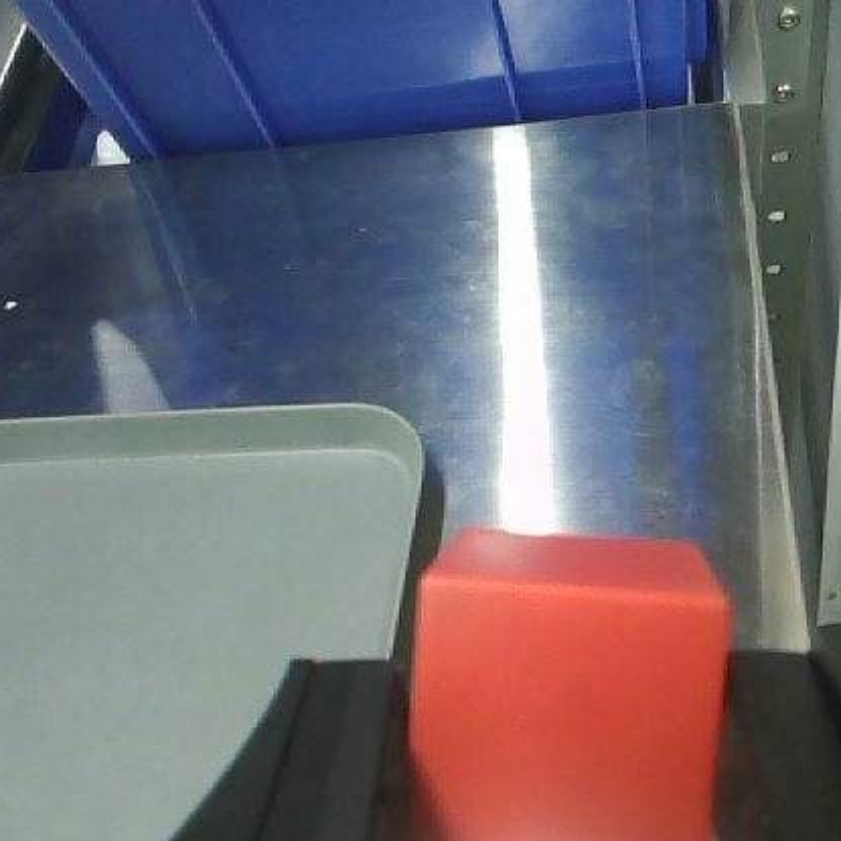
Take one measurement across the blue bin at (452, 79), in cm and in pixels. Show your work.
Actual size ≈ 31.5 cm
Edges: (71, 79), (685, 79)
Size in pixels = 685 − 71 = 614 px
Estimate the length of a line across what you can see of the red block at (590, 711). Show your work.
Actual size ≈ 3.1 cm
Edges: (414, 696), (717, 723)
Size in pixels = √((717 − 414)² + (723 − 696)²) = 304 px
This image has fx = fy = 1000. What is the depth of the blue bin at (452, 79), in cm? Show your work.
Distance from the camera = focal length × actual size / size in pixels = 1000 × 31.5 / 614 = 51.3 cm
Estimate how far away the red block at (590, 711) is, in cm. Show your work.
Distance from the camera = focal length × actual size / size in pixels = 1000 × 3.1 / 304 = 10.2 cm
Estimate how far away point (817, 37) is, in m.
0.613
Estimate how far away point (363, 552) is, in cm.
35.2
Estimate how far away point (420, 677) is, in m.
0.103
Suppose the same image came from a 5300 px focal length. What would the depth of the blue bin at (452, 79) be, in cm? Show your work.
Distance from the camera = focal length × actual size / size in pixels = 5300 × 31.5 / 614 = 271.9 cm
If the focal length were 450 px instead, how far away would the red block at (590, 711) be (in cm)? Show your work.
Distance from the camera = focal length × actual size / size in pixels = 450 × 3.1 / 304 = 4.6 cm
